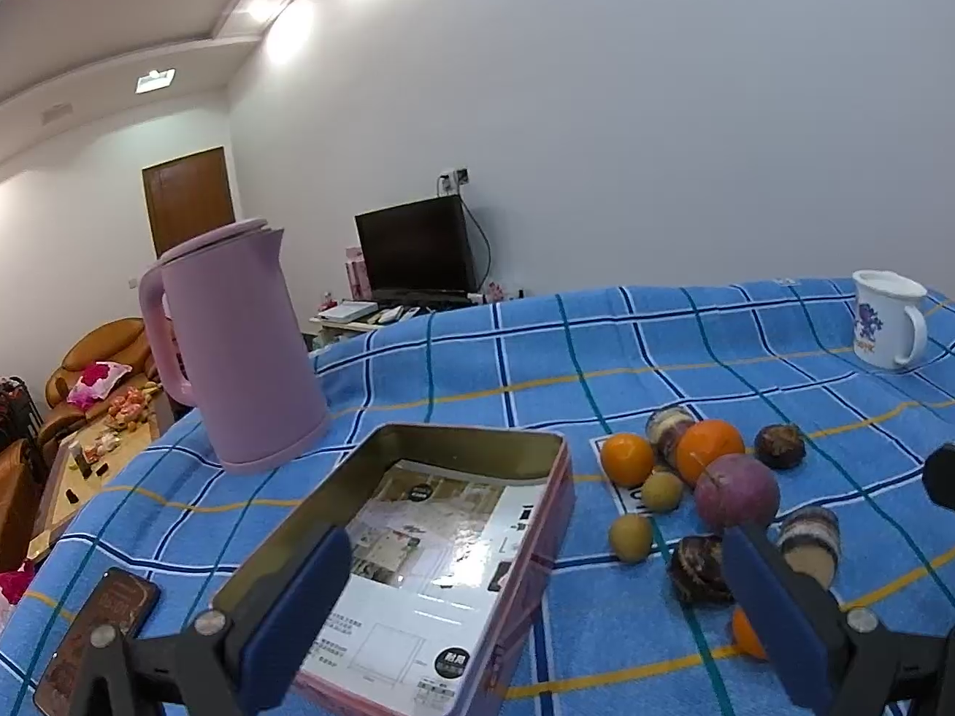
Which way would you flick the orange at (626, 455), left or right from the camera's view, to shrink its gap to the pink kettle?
left
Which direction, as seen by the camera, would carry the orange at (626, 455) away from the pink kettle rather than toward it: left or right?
right
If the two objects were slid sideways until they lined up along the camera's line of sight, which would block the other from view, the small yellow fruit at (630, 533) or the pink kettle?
the small yellow fruit
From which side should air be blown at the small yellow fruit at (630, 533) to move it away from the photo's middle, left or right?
left
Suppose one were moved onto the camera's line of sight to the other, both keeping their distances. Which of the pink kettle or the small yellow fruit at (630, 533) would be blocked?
the pink kettle
